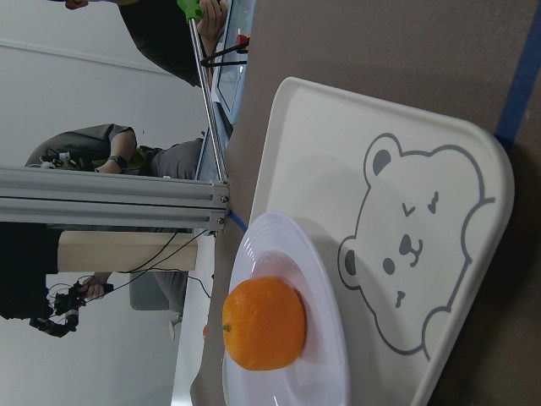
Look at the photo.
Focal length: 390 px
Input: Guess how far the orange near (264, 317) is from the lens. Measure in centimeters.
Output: 27.0
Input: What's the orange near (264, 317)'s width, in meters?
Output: 0.060
